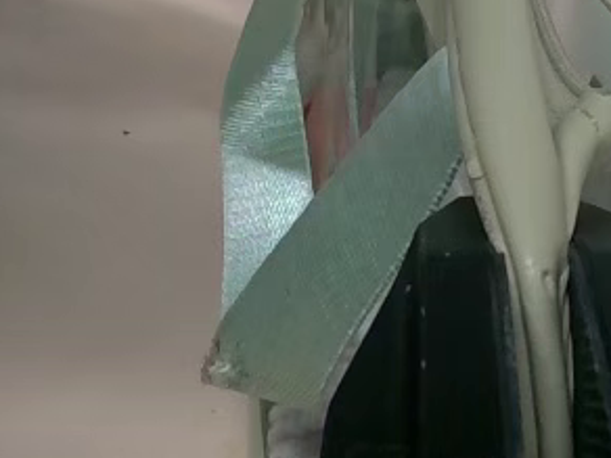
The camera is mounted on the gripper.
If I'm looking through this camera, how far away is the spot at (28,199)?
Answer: 0.280 m
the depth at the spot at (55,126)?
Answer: 0.307 m
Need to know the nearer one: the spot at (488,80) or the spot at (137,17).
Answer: The spot at (488,80)
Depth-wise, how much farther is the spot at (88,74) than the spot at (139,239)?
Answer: 0.058 m
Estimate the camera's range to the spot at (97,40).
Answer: 0.348 m
